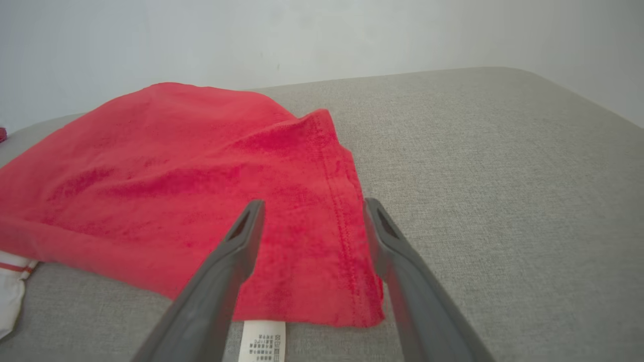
How much greater is the camera distance to the stitched hem @ (342, 225) than to the white label @ (262, 341)? Give it in centimeters.
Answer:
by 3.5 centimetres
How much greater is the camera distance to point (103, 239) than to point (222, 263)? Give it in centimeters.
Answer:
by 11.5 centimetres
How much greater is the camera distance to point (338, 57) than to point (489, 135)? Give it in centimeters.
Answer:
by 32.5 centimetres
Estimate the real-world distance between the stitched hem @ (342, 225) and the white label @ (262, 341). Give it in centimeters.
Answer:
8.4 centimetres or so.
How far is point (498, 145) away from point (338, 57)? Give it in centimeters.
Answer:
Approximately 45.6 centimetres.
What distance separates point (222, 263) from point (489, 135)? Give it in centimeters.
Answer:
Looks like 26.6 centimetres.
How far into the scene is point (290, 172), counting from the camera? Give it in centimeters.
Answer:
That's 20.9 centimetres.
How far is point (290, 172) from point (103, 239)? Give it in centimeters.
Answer:
I get 16.1 centimetres.
